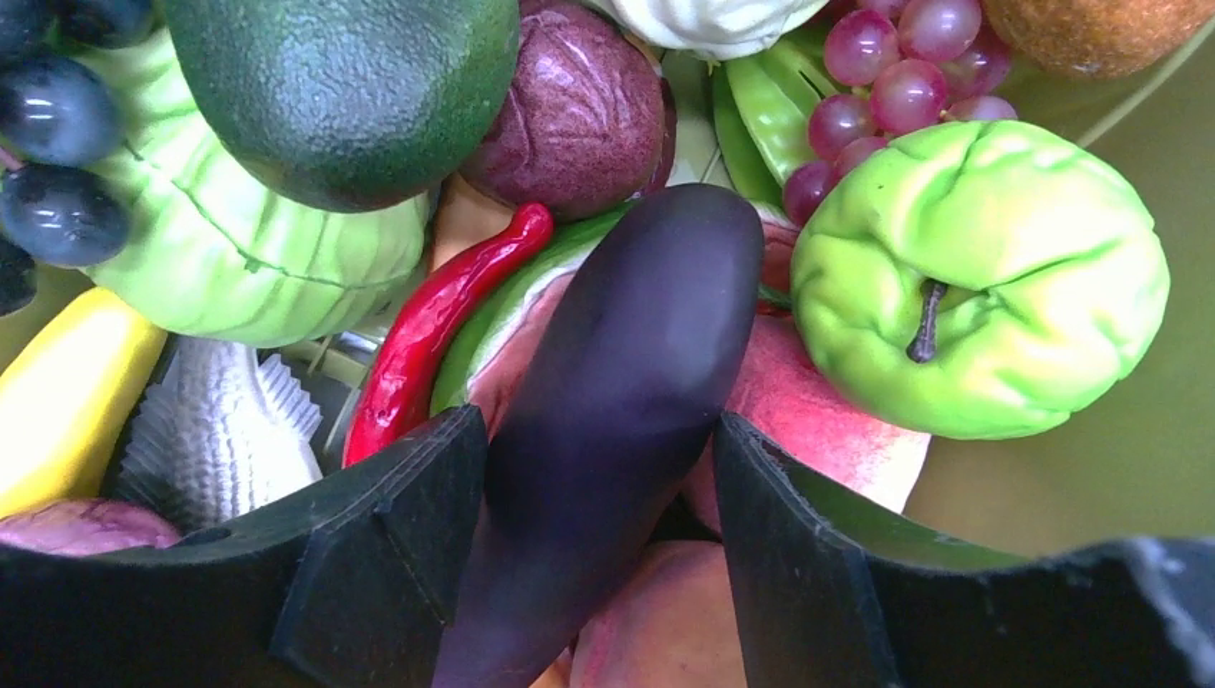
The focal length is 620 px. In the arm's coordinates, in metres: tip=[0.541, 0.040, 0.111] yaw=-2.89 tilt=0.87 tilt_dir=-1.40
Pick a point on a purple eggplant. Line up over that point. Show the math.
Purple eggplant: pixel (618, 402)
Where the gripper would land: (596, 420)
Gap right in the picture ≈ 0.003 m
Gap up in the picture ≈ 0.007 m
Picture right, in the arm's axes = (cos(yaw), sin(yaw)) = (cos(-2.89), sin(-2.89)) = (-0.969, -0.249)
Picture up, in the arm's axes = (-sin(yaw), cos(yaw)) = (0.249, -0.969)
Move = gap right × picture right + gap up × picture up = 0.003 × (-0.969, -0.249) + 0.007 × (0.249, -0.969) = (-0.001, -0.008) m
Goal = tip + move = (0.541, 0.040) + (-0.001, -0.008) = (0.540, 0.032) m
Length of the move = √((-0.001)² + (-0.008)²) = 0.008 m
Already lined up (within 0.02 m)? 0.008 < 0.02, so yes
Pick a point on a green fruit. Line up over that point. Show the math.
Green fruit: pixel (980, 208)
Where the gripper would land: (596, 420)
Gap right in the picture ≈ 0.066 m
Gap up in the picture ≈ 0.043 m
Picture right, in the arm's axes = (cos(yaw), sin(yaw)) = (cos(-2.89), sin(-2.89)) = (-0.969, -0.249)
Picture up, in the arm's axes = (-sin(yaw), cos(yaw)) = (0.249, -0.969)
Move = gap right × picture right + gap up × picture up = 0.066 × (-0.969, -0.249) + 0.043 × (0.249, -0.969) = (-0.053, -0.058) m
Goal = tip + move = (0.541, 0.040) + (-0.053, -0.058) = (0.488, -0.018) m
Length of the move = √((-0.053)² + (-0.058)²) = 0.079 m
Already lined up (within 0.02 m)? 0.079 ≥ 0.02, so no
